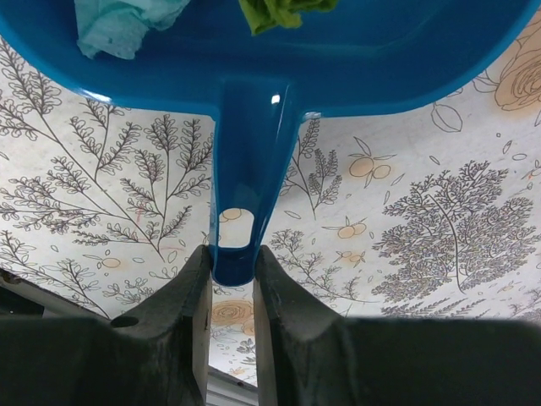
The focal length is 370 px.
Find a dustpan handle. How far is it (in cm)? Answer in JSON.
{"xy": [257, 123], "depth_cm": 9.8}
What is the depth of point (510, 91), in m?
0.14
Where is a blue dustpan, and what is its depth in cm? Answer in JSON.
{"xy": [379, 55], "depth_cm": 10.1}
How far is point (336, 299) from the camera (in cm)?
25.6
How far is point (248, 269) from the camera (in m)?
0.13
